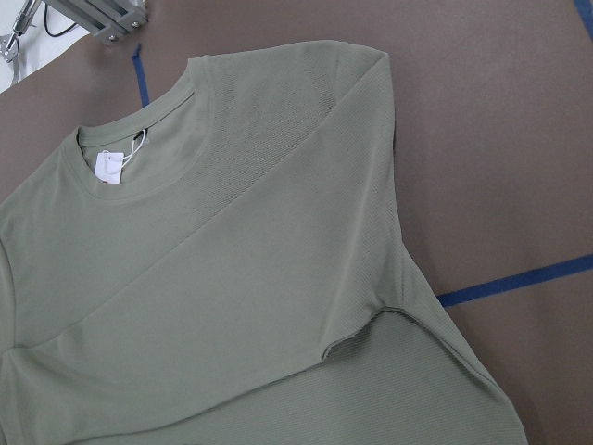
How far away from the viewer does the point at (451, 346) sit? 321 mm
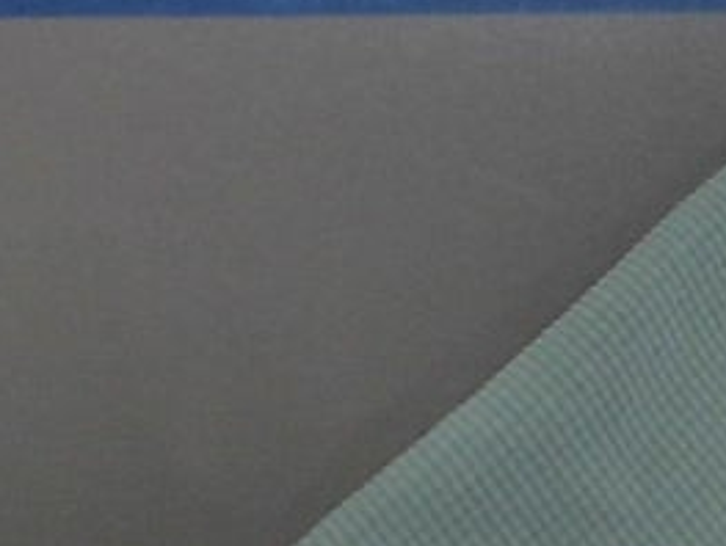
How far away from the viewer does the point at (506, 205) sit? 197 mm
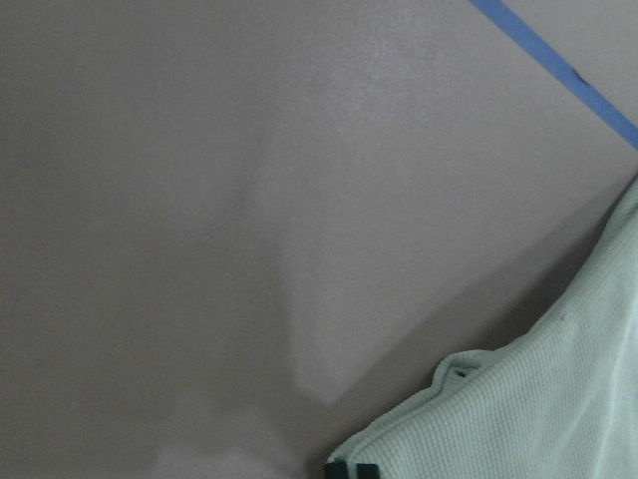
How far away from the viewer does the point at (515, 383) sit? 177 mm
